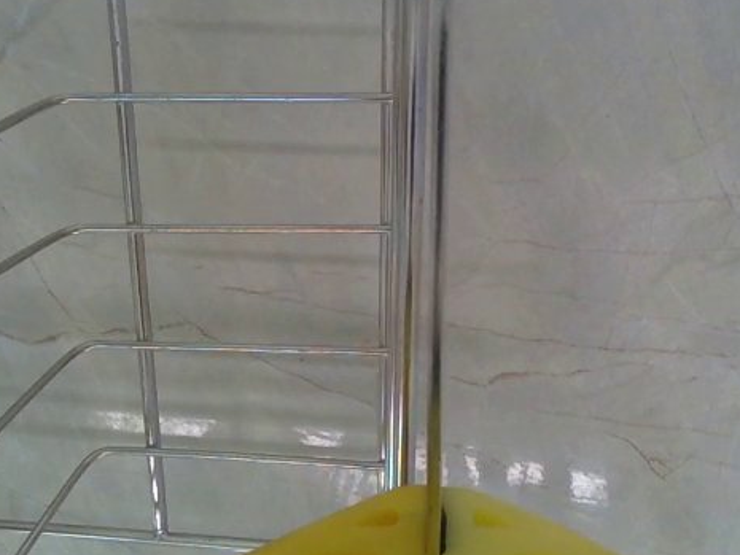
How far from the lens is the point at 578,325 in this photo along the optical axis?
0.169 metres

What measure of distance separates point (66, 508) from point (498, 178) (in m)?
0.176

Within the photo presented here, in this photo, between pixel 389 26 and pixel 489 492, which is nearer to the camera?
pixel 389 26

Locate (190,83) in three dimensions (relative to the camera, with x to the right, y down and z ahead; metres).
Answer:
(-0.048, -0.053, 0.174)

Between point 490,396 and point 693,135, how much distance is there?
88 mm

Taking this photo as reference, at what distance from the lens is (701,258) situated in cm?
15.9

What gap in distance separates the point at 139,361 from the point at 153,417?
0.061ft

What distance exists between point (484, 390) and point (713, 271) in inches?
2.76

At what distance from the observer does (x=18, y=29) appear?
0.587 ft

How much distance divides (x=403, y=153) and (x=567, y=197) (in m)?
0.045

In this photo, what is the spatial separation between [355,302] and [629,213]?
78mm

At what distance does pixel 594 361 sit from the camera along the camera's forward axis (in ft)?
0.559

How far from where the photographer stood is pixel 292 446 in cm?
19.3

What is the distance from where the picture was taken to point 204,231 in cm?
18.1

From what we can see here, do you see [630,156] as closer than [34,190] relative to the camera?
Yes

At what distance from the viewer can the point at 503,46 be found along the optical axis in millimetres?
157

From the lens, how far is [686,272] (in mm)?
161

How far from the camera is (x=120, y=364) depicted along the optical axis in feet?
0.646

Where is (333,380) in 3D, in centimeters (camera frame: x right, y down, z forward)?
(-1.1, 3.1, 18.6)

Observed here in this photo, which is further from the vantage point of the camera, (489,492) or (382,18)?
(489,492)

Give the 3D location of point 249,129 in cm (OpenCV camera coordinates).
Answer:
(-3.3, -4.0, 17.3)
